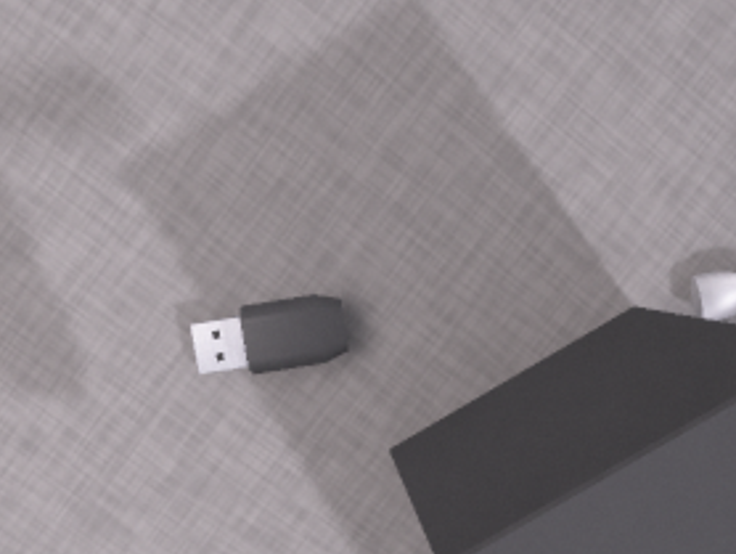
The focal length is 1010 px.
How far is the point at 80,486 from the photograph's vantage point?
24.2cm

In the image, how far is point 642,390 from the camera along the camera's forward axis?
7.19 inches

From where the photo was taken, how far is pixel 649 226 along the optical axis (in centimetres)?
25.0

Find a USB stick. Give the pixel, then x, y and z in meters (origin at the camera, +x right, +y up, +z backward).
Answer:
(274,335), at (-0.022, -0.014, -0.235)

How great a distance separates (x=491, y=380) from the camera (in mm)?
248
